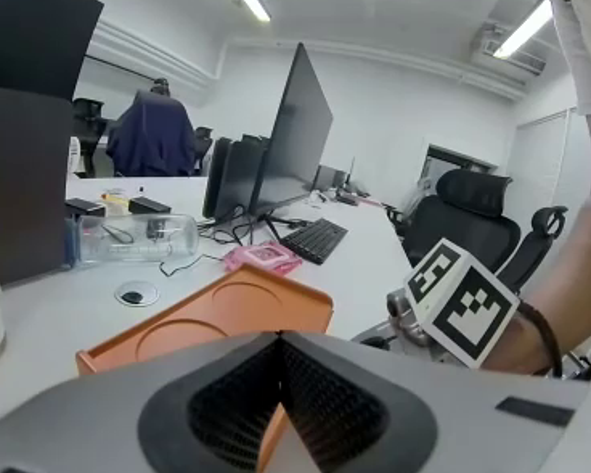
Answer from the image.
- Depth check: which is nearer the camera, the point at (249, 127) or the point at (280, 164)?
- The point at (280, 164).
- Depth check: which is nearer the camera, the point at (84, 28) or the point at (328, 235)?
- The point at (84, 28).
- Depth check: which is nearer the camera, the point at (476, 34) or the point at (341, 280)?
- The point at (341, 280).
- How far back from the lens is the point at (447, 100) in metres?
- Approx. 3.057 m.
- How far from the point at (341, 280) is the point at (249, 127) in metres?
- Approx. 4.002 m.
